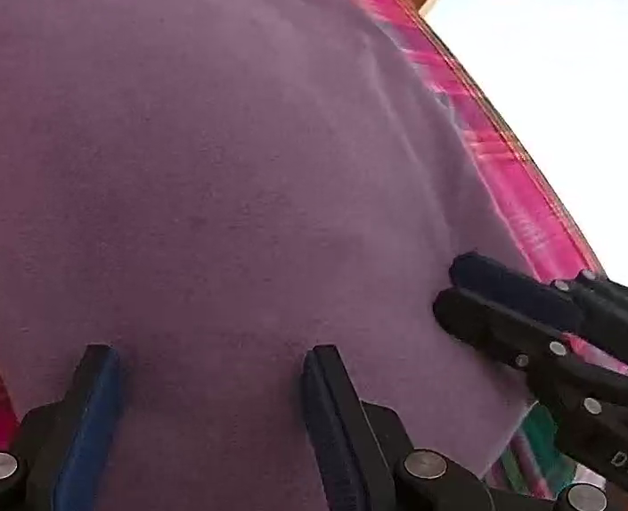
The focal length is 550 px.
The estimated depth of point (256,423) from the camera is 127 millimeters.
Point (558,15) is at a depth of 1326 millimeters.
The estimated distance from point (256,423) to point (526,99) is 1572 millimeters.
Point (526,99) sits 1479 millimeters from the camera.
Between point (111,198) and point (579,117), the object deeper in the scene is point (579,117).
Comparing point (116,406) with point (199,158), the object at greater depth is point (199,158).
